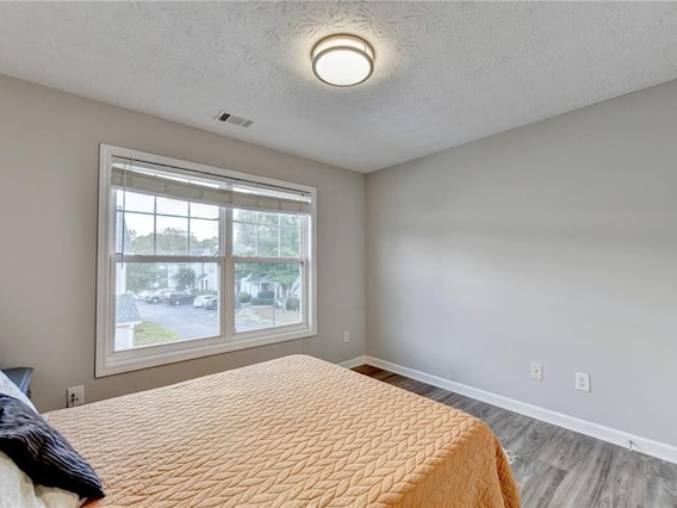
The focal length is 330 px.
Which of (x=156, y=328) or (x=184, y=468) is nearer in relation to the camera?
(x=184, y=468)

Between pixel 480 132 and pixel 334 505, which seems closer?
pixel 334 505

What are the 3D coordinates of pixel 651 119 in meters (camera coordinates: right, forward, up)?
(2.08, 2.19, 0.89)

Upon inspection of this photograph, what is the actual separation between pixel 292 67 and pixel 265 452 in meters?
1.99

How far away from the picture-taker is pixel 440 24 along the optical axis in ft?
5.29

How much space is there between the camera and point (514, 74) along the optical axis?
203 centimetres

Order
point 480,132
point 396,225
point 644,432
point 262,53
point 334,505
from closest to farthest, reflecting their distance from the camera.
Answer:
point 334,505, point 262,53, point 644,432, point 480,132, point 396,225

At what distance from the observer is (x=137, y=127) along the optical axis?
2.48 meters

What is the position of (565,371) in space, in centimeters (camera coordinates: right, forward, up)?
(174, 252, -90)

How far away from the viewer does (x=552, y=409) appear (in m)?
2.58

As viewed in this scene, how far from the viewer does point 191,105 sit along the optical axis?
2.38 metres

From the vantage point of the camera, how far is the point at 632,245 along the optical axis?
7.39 ft

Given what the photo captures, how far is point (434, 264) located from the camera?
3403mm

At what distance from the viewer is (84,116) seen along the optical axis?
224 cm

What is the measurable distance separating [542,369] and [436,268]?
1.24 metres

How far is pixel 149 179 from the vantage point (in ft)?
8.22

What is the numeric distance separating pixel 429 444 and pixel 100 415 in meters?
1.40

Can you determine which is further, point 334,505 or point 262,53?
point 262,53

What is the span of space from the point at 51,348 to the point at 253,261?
62.7 inches

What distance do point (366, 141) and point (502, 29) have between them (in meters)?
1.54

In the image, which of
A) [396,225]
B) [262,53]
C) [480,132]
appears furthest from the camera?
[396,225]

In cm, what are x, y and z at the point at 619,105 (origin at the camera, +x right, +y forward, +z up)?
(197, 231, 104)

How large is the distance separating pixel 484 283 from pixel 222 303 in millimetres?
2406
